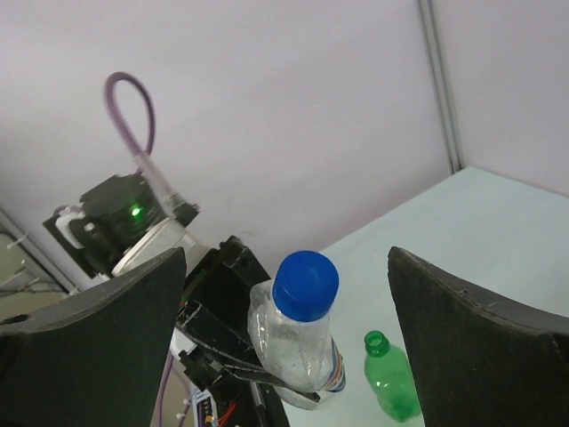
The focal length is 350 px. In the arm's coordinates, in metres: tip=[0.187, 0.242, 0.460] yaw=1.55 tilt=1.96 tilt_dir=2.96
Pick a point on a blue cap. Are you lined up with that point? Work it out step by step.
Blue cap: pixel (307, 280)
Going straight down, the gripper lands at: (297, 280)
Gap right in the picture ≈ 0.004 m
Gap up in the picture ≈ 0.000 m
Picture right, in the arm's axes = (cos(yaw), sin(yaw)) = (cos(1.55), sin(1.55)) = (0.021, 1.000)
Picture up, in the arm's axes = (-sin(yaw), cos(yaw)) = (-1.000, 0.021)
Move = gap right × picture right + gap up × picture up = 0.004 × (0.021, 1.000) + 0.000 × (-1.000, 0.021) = (0.000, 0.004) m
Goal = tip + move = (0.187, 0.242) + (0.000, 0.004) = (0.187, 0.246) m
Length of the move = √(0.000² + 0.004²) = 0.004 m
Lined up (within 0.02 m)? 0.004 < 0.02, so yes
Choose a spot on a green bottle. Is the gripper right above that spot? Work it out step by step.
Green bottle: pixel (386, 368)
Going straight down, the gripper lands at: (297, 280)
Gap right in the picture ≈ 0.005 m
Gap up in the picture ≈ 0.177 m (as if seen from straight overhead; perspective puts the point's pixel below the landing spot)
Picture right, in the arm's axes = (cos(yaw), sin(yaw)) = (cos(1.55), sin(1.55)) = (0.021, 1.000)
Picture up, in the arm's axes = (-sin(yaw), cos(yaw)) = (-1.000, 0.021)
Move = gap right × picture right + gap up × picture up = 0.005 × (0.021, 1.000) + 0.177 × (-1.000, 0.021) = (-0.177, 0.009) m
Goal = tip + move = (0.187, 0.242) + (-0.177, 0.009) = (0.010, 0.251) m
Length of the move = √((-0.177)² + 0.009²) = 0.177 m
Lined up (within 0.02 m)? 0.177 ≥ 0.02, so no
